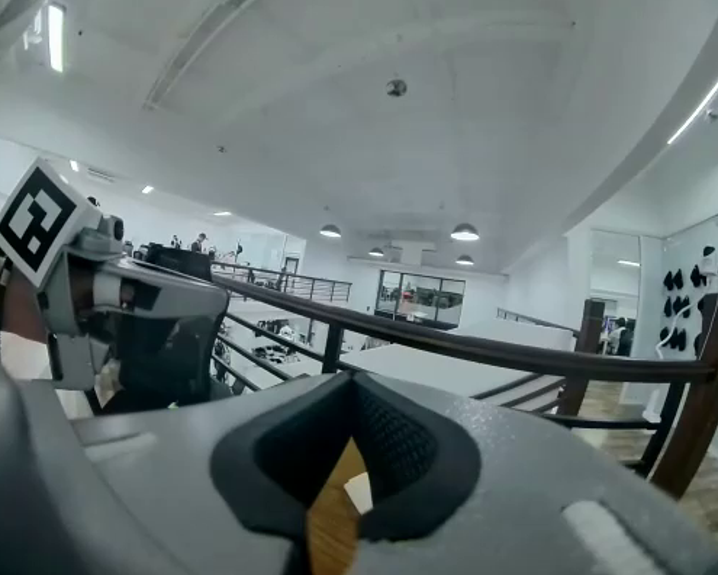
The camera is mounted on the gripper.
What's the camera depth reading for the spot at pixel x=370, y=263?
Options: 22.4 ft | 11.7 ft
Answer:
22.4 ft
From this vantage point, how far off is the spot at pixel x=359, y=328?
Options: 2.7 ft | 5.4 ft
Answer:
2.7 ft
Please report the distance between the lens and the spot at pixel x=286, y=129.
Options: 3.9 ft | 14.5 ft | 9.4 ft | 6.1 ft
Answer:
9.4 ft
